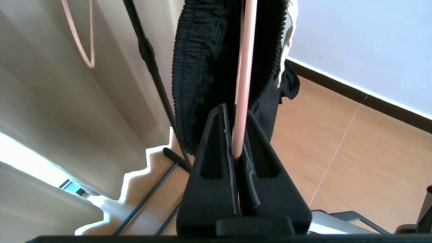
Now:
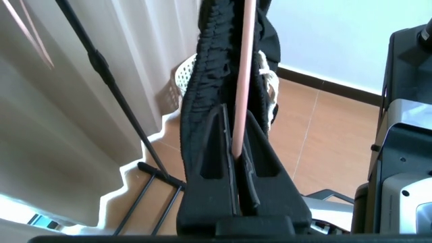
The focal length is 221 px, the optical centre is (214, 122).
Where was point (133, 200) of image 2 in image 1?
[154, 183]
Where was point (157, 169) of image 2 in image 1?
[181, 158]
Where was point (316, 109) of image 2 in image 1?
[354, 123]
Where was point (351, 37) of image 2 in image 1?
[410, 52]
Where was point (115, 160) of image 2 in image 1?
[143, 142]
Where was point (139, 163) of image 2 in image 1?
[164, 149]
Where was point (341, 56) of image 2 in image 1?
[394, 71]
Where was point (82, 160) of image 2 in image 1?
[115, 138]
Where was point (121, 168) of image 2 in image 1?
[147, 150]
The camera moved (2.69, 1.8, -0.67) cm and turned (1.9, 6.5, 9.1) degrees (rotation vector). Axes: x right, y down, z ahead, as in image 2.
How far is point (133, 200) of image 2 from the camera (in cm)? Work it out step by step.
In image 1: (154, 183)
Lens distortion: small
Without the rotation = (154, 183) rotated by (-1.9, -6.5, -9.1) degrees = (137, 205)
Shift in y = 205 - 200 = 5 px, too small to triangulate
Depth by eye ~ 116.0 cm
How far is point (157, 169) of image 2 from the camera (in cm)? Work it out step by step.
In image 1: (181, 158)
Lens distortion: small
Without the rotation = (181, 158) rotated by (-1.9, -6.5, -9.1) degrees = (162, 173)
Shift in x = 162 - 157 = 5 px, too small to triangulate
Depth by eye ~ 122.5 cm
